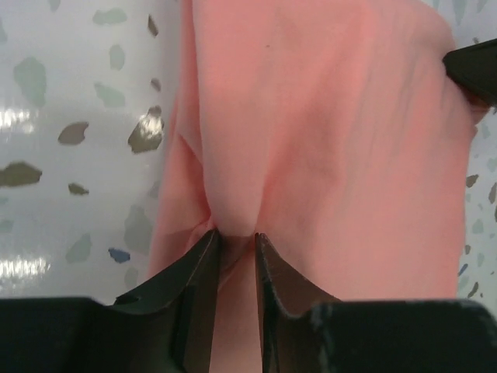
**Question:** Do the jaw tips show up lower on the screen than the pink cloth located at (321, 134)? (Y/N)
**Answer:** Y

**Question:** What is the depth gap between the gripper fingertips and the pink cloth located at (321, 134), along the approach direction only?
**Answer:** 5.9 centimetres

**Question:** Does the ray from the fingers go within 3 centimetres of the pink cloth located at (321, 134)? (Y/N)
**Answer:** N

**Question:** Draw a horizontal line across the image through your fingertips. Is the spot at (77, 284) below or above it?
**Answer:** below

